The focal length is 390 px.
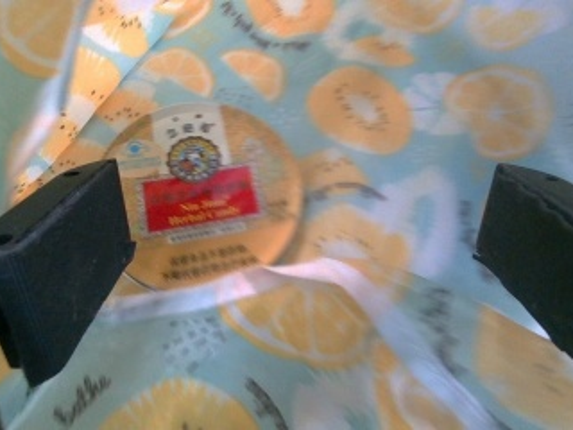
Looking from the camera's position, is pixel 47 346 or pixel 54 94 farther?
pixel 54 94

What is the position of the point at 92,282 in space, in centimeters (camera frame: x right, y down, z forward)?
(-4.0, 1.4, 7.9)

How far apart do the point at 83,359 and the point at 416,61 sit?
0.190 meters

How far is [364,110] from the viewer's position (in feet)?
0.578

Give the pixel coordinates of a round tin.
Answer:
(206,190)

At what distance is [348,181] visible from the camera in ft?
0.511

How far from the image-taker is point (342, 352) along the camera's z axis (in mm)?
130

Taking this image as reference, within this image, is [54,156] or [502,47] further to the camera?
[502,47]

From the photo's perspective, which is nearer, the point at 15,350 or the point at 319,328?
the point at 15,350

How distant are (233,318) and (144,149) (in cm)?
6.7

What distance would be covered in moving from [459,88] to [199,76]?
0.401 feet

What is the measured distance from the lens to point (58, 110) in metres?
0.161

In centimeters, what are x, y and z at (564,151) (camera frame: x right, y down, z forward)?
(12.5, -2.8, 17.6)

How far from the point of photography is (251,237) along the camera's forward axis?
0.426 feet

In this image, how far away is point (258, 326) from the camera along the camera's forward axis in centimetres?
12.8

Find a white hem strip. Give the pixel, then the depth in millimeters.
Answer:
[346, 289], 134 millimeters

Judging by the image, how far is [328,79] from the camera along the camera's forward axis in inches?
7.15

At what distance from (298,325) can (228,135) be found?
0.071m

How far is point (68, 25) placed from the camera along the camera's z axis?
0.580ft
